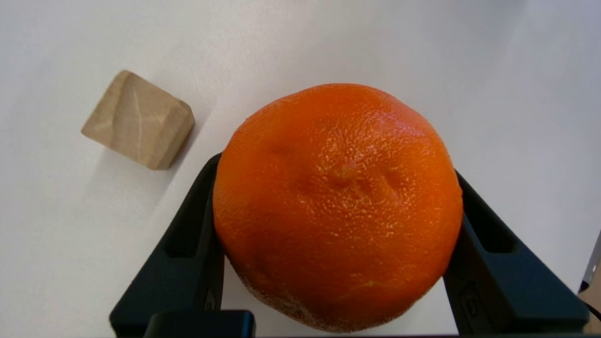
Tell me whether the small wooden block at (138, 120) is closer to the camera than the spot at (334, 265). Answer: No
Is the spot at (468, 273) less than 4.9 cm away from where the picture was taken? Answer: No
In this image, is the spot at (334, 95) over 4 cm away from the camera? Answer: Yes
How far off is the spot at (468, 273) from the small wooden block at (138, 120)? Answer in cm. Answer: 10.6 cm
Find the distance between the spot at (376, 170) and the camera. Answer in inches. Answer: 2.7 in
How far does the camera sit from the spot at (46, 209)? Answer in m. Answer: 0.115 m
